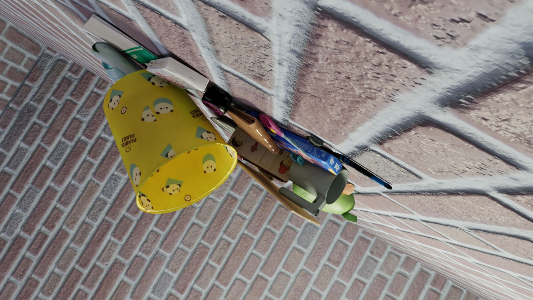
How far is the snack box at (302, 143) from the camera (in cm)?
77.4
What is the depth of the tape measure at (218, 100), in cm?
74.9
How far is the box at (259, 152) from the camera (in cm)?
90.2
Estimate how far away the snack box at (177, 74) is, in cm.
75.1
